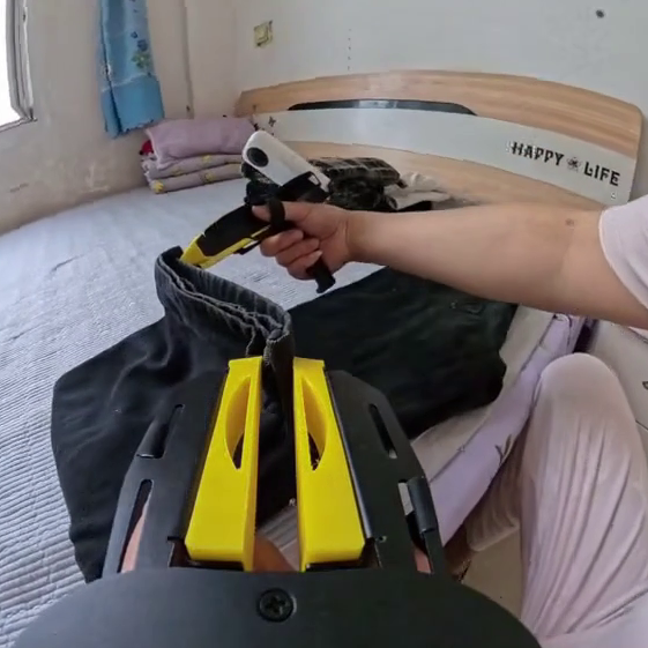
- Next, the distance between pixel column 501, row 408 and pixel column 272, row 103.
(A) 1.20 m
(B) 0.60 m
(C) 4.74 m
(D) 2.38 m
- D
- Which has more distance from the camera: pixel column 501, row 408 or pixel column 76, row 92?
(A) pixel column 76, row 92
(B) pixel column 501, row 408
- A
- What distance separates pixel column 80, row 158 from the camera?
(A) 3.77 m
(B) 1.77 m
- B
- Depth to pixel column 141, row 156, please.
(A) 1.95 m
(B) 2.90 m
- A
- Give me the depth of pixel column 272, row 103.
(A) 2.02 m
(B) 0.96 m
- A
